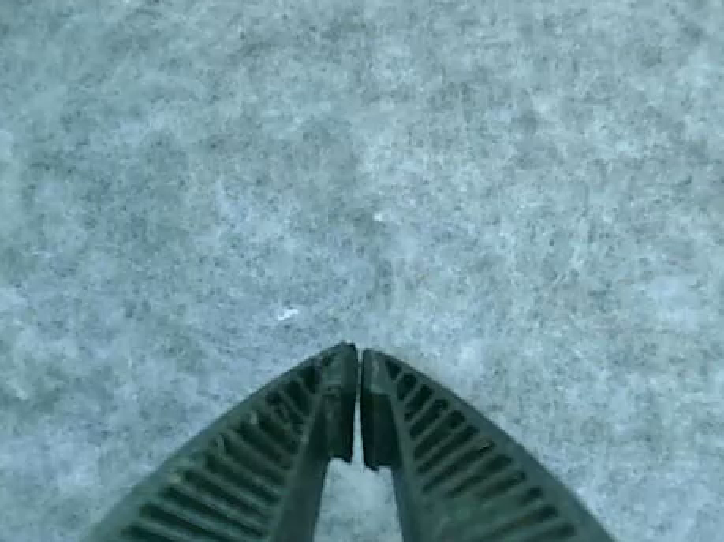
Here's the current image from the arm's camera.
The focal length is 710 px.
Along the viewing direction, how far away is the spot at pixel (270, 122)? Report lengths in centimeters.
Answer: Close to 16.5 centimeters.
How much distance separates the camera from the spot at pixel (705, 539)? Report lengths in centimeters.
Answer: Depth: 13.4 centimeters.
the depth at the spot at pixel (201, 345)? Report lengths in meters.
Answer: 0.155 meters from the camera.
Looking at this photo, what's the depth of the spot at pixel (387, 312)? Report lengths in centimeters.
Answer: It's 15.2 centimeters away.
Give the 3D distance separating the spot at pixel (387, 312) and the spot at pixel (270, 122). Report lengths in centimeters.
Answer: About 5.3 centimeters.
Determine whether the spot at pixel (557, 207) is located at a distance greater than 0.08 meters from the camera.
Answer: Yes
